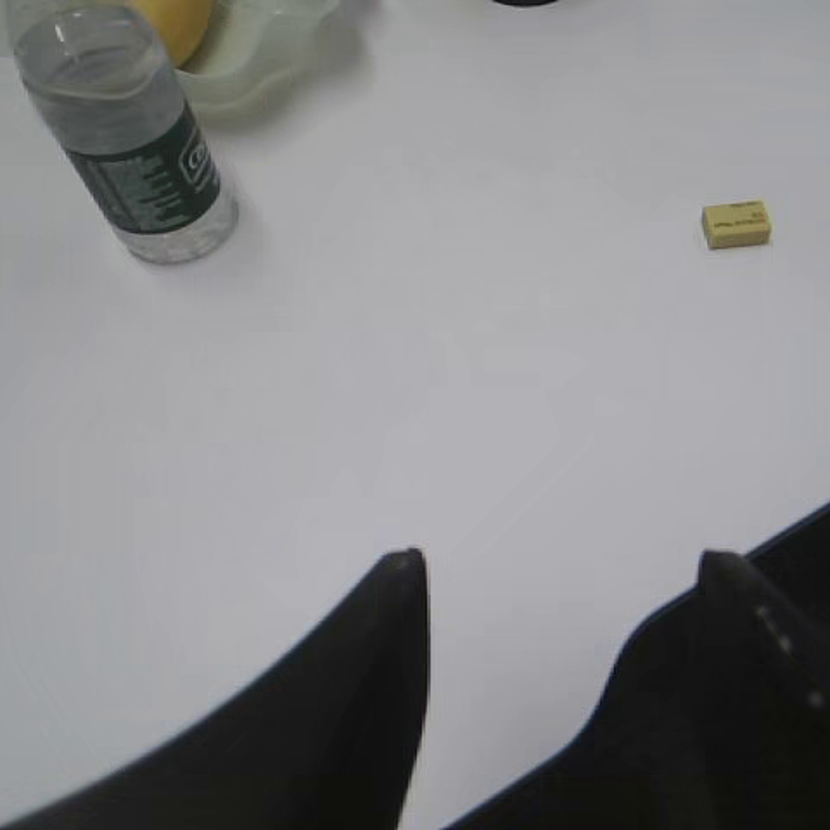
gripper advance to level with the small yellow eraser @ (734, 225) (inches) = 13.4
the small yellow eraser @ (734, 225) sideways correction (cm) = right 9.5
